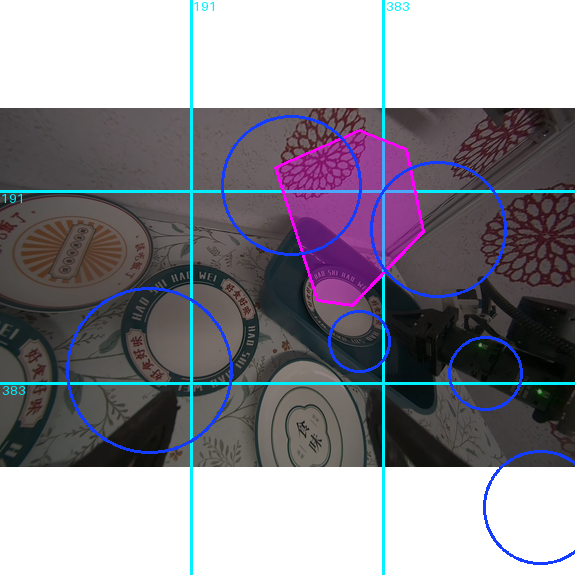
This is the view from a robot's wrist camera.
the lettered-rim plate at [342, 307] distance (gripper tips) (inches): 15
